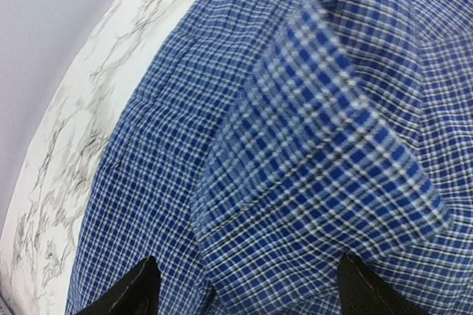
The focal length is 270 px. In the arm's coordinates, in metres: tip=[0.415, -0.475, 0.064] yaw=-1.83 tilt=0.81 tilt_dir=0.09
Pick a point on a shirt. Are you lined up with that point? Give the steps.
Shirt: pixel (306, 124)
Spot straight below the gripper: (262, 266)
Gap right in the image ≈ 0.029 m
Gap up in the image ≈ 0.048 m
Image right, in the arm's axes = (cos(yaw), sin(yaw)) = (cos(-1.83), sin(-1.83)) = (-0.256, -0.967)
Image up, in the arm's axes = (-sin(yaw), cos(yaw)) = (0.967, -0.256)
Move = gap right × image right + gap up × image up = 0.029 × (-0.256, -0.967) + 0.048 × (0.967, -0.256) = (0.039, -0.040) m
New position = tip + move = (0.415, -0.475) + (0.039, -0.040) = (0.454, -0.515) m
Distance to move = √(0.039² + (-0.040)²) = 0.056 m
Lined up (within 0.02 m)? 0.056 ≥ 0.02, so no
